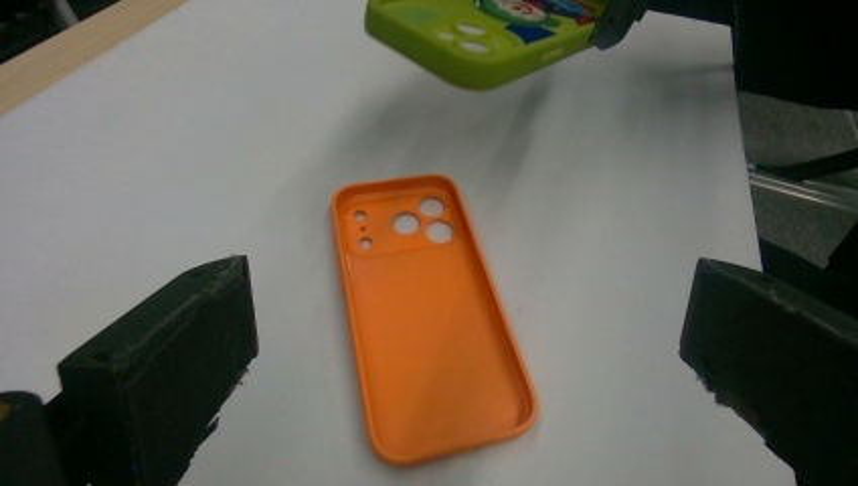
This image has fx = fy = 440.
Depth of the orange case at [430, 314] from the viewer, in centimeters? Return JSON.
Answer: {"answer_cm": 22}
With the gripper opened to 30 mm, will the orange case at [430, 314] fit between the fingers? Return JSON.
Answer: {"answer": false}
